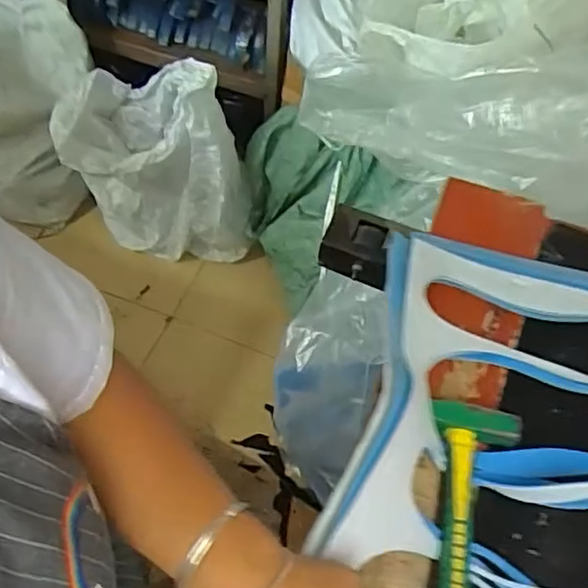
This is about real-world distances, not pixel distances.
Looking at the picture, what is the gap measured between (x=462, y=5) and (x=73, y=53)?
90.2 cm

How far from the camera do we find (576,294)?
0.605 m

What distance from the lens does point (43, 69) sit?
150.4cm

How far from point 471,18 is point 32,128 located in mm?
1013

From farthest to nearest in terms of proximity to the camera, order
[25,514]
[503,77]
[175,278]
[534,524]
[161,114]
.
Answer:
[175,278] → [161,114] → [503,77] → [534,524] → [25,514]

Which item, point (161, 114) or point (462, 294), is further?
point (161, 114)

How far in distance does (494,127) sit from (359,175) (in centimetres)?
71.5

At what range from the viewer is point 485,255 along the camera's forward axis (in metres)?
0.630

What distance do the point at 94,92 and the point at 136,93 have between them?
102mm

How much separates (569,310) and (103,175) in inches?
48.58

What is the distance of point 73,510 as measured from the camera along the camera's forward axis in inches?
10.75

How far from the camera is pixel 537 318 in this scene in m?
0.612

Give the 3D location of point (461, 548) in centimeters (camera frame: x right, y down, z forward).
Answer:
(12.3, 18.7, 45.8)

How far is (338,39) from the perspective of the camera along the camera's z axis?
1.290 meters

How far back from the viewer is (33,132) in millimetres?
1494

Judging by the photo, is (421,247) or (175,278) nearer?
(421,247)

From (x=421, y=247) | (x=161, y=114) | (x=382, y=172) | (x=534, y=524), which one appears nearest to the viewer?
(x=534, y=524)

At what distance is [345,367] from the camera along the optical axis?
106.7 centimetres

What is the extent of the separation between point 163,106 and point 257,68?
285 mm

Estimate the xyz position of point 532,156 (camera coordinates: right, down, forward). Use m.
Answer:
(0.257, -0.148, 0.680)

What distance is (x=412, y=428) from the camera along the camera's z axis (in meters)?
0.469

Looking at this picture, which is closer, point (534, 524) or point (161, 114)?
point (534, 524)

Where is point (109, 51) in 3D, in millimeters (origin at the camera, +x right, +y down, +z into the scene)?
(-474, -623, 1604)
